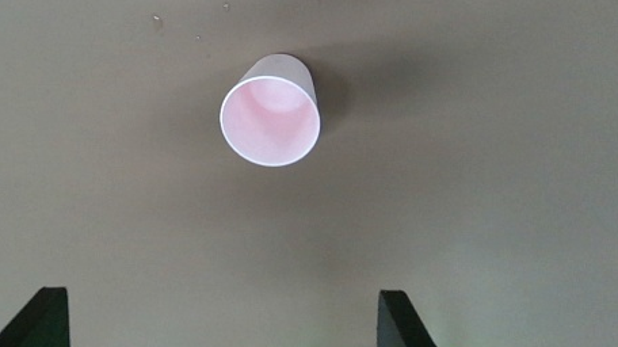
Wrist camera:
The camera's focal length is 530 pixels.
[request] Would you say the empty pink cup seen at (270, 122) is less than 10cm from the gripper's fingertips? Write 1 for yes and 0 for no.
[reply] 0
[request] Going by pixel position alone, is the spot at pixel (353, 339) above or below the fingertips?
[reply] below
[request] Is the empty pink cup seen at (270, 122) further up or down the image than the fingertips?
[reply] up
